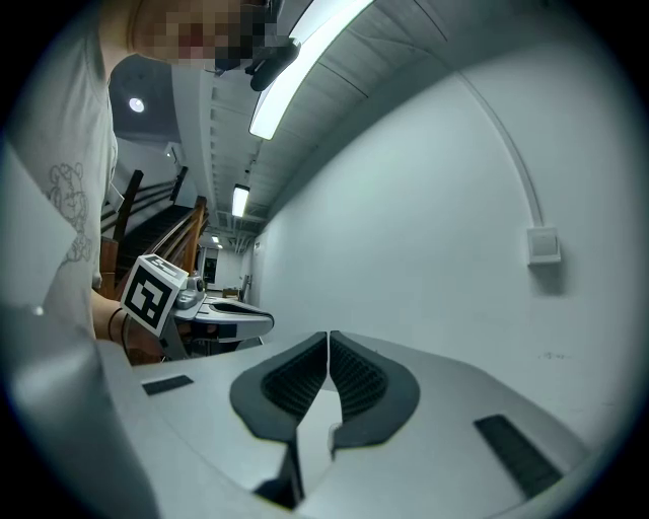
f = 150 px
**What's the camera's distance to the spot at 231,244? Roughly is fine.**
Approx. 400 cm

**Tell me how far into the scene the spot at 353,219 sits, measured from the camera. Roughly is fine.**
Approx. 80 cm

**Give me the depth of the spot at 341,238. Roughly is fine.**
Approx. 86 cm

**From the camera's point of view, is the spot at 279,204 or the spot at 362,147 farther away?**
The spot at 279,204

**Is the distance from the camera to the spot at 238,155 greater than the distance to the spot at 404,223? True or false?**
True

